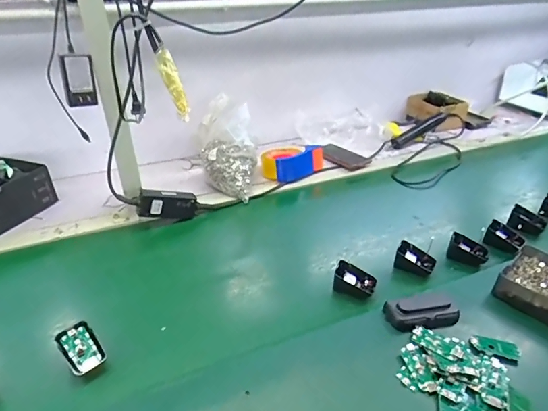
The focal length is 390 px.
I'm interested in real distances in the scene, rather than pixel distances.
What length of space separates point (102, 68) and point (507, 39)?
4.669 feet

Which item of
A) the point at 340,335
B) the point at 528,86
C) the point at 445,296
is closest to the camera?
the point at 340,335

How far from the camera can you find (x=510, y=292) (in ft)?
2.03

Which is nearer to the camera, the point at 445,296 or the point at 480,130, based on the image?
the point at 445,296

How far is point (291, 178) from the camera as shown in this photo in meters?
1.01

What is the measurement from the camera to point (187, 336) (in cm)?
79.9

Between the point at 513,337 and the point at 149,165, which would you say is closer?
the point at 513,337

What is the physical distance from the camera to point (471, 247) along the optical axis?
71.9 centimetres

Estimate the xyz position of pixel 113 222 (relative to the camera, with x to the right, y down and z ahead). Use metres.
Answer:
(-0.339, 0.035, 0.823)

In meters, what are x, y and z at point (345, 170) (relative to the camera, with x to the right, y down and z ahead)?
(0.188, -0.092, 1.031)

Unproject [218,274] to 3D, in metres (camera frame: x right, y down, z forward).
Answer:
(-0.120, 0.147, 0.839)

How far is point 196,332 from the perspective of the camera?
803mm

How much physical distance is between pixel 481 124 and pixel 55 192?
130.0cm

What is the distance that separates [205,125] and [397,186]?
0.51 m

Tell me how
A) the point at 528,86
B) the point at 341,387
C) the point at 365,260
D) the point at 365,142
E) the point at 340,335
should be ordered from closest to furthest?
1. the point at 341,387
2. the point at 340,335
3. the point at 365,260
4. the point at 365,142
5. the point at 528,86

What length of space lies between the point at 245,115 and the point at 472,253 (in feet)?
1.69

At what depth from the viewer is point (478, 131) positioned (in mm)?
1270

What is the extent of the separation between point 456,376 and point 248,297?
1.467 feet

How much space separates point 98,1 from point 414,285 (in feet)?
2.31

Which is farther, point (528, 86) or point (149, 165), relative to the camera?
point (528, 86)

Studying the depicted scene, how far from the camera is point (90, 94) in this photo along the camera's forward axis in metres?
0.67

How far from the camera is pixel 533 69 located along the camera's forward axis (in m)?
1.39

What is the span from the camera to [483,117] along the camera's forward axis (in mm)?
1341
